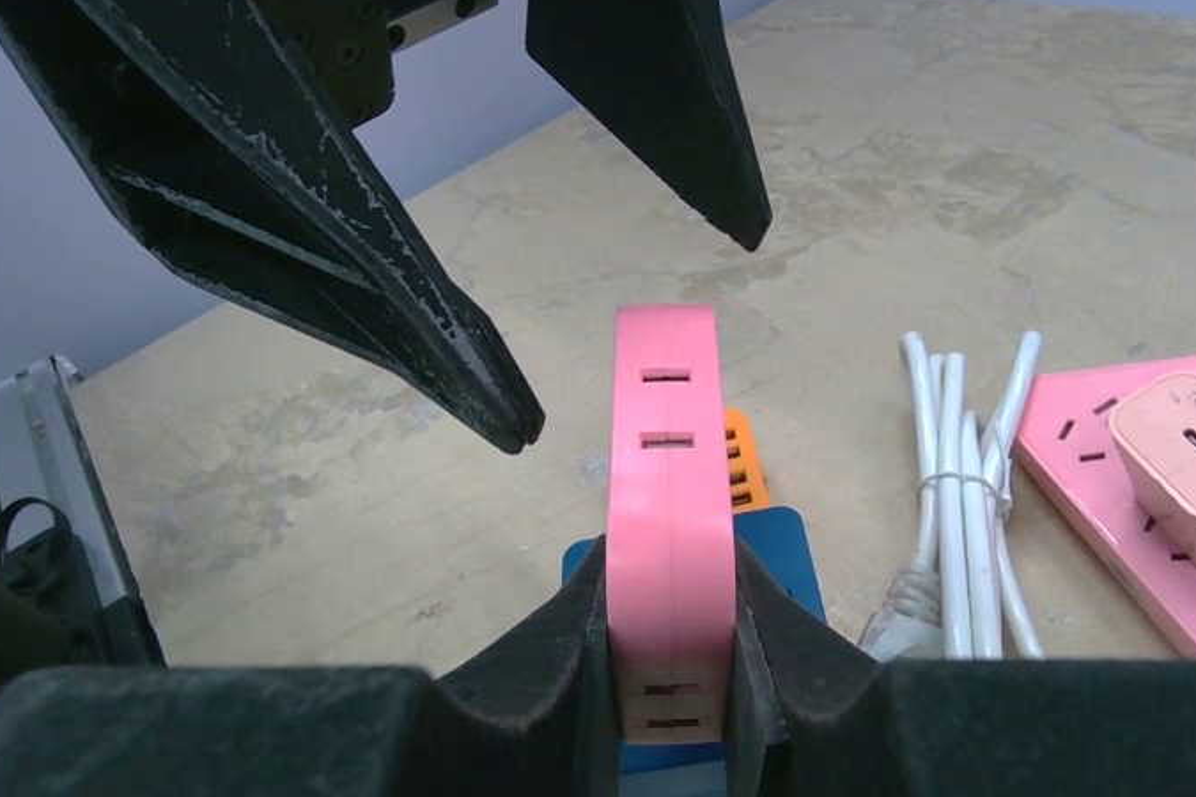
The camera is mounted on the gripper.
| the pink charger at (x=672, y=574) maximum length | 6.7 cm |
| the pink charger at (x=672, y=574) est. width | 1.6 cm |
